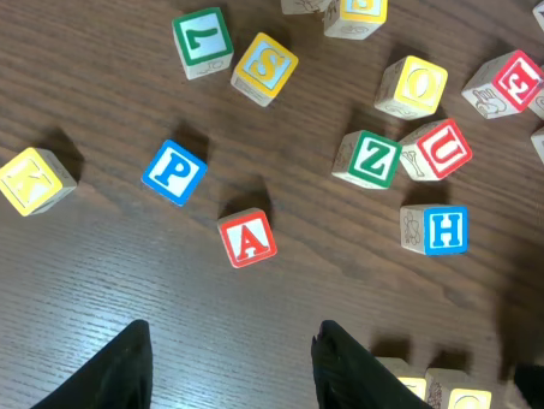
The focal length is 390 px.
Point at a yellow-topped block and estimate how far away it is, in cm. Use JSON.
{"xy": [33, 179], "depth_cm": 22.8}
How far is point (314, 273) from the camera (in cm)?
27.8
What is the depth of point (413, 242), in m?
0.27
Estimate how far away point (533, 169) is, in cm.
28.9
